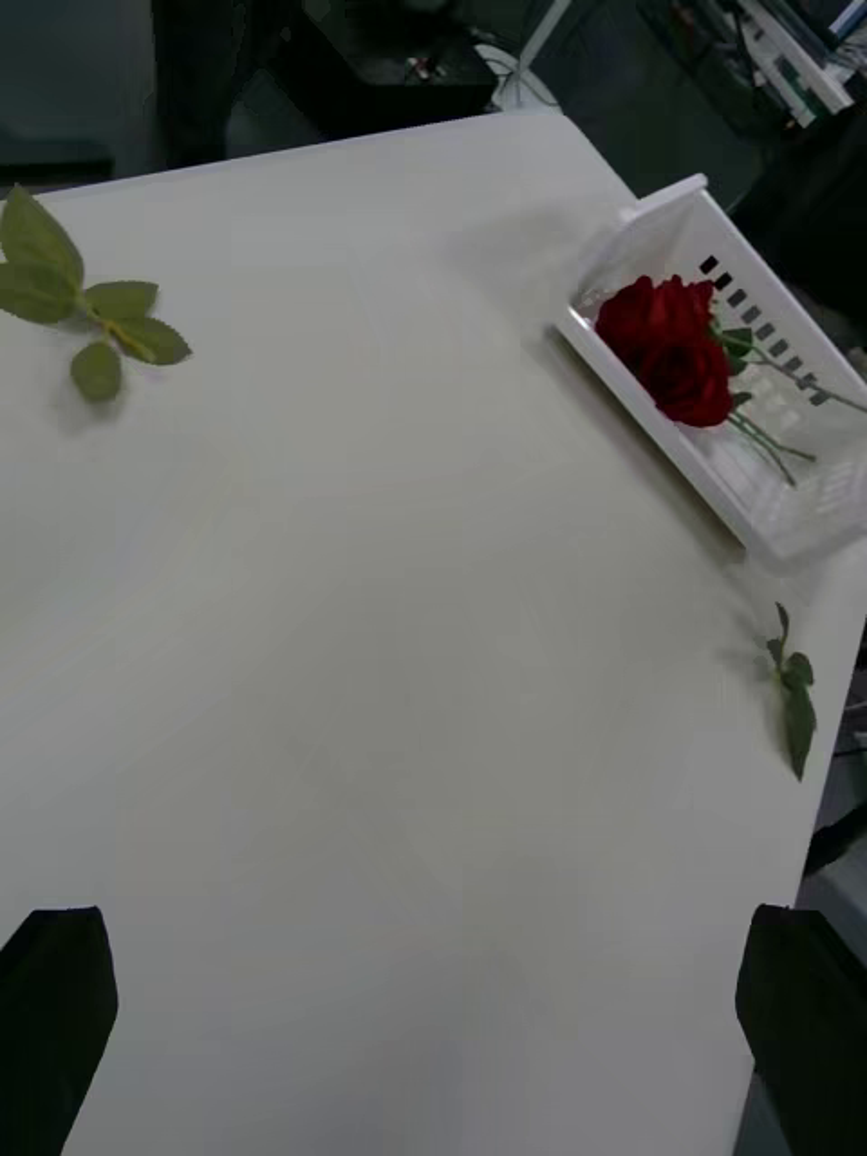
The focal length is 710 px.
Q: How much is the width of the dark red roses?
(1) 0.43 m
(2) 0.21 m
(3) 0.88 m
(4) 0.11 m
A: 4
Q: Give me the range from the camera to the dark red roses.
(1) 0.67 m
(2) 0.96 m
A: 1
